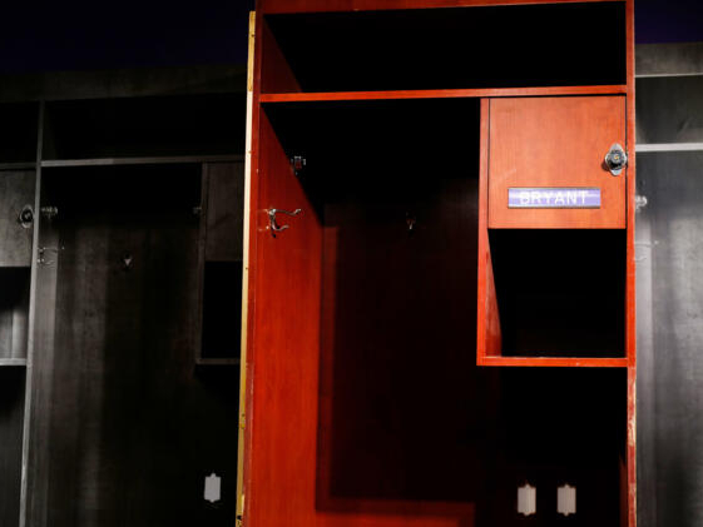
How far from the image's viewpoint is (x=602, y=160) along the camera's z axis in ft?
7.98

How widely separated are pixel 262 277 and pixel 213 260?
3.23 ft

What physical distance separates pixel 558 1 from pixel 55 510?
2.97 m

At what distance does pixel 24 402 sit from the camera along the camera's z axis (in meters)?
3.95

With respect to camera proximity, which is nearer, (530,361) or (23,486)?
(530,361)

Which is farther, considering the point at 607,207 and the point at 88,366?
the point at 88,366

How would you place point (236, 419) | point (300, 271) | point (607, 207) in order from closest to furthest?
point (607, 207) < point (300, 271) < point (236, 419)

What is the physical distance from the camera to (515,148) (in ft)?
8.21

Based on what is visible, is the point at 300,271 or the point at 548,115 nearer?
the point at 548,115

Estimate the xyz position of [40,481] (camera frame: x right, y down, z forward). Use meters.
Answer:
(-1.31, 0.93, 3.93)

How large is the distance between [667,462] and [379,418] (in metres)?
1.17

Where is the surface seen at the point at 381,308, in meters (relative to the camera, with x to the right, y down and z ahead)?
(0.11, 0.17, 3.27)

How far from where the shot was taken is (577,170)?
245cm

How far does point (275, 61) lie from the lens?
110 inches

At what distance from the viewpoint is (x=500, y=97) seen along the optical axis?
253 centimetres

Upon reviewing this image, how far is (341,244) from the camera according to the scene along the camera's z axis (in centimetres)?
331

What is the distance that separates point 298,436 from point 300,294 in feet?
1.58

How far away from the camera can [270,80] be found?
2.74 meters

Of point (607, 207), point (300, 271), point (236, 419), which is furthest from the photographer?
point (236, 419)

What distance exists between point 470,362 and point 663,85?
126 centimetres

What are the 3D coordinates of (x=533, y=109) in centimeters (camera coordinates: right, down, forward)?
(52, -45, 250)

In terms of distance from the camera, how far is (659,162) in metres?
3.43

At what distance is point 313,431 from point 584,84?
5.29 feet
